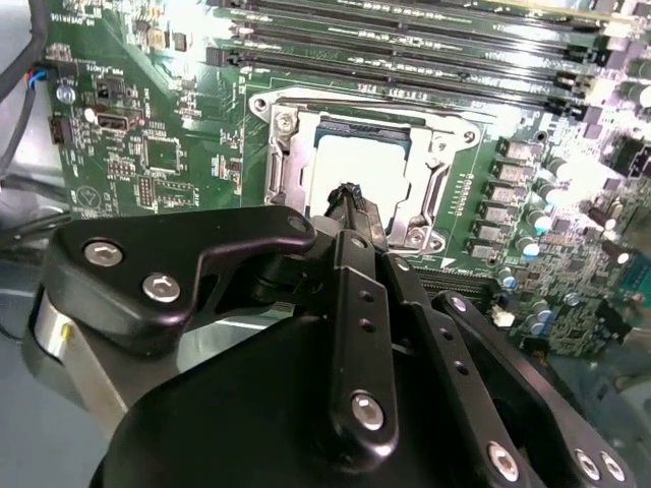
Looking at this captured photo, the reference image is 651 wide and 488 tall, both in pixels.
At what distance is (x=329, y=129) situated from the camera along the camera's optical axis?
0.583 feet

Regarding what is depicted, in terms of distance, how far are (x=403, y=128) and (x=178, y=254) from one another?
0.414 ft

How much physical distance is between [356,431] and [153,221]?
61 mm

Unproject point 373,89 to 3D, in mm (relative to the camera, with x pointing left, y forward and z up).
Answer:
(-21, 172, 65)

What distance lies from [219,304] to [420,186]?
11.8 cm

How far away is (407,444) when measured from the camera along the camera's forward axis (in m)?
0.070

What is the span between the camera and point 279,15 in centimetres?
15.9

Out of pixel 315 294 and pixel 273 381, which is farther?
pixel 315 294

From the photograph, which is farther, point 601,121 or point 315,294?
point 601,121

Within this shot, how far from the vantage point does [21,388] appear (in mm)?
179

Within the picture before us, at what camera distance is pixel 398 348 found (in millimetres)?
96

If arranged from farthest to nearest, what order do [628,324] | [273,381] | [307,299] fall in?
[628,324]
[307,299]
[273,381]

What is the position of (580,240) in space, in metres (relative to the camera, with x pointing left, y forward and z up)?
(-0.131, 0.205, 0.000)

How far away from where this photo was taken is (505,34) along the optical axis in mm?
160

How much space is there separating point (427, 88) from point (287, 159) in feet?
0.224

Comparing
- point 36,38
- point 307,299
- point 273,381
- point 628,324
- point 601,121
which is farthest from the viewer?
point 628,324

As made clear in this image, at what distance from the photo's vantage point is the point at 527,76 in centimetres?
16.7

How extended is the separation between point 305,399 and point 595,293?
21.3 cm

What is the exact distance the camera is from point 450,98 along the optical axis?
0.173 m

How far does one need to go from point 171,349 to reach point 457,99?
15.4 cm

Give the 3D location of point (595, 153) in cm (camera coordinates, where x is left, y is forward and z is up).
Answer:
(-12.5, 18.3, 4.0)

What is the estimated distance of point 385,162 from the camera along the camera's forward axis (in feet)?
0.596

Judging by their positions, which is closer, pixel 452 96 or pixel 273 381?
pixel 273 381
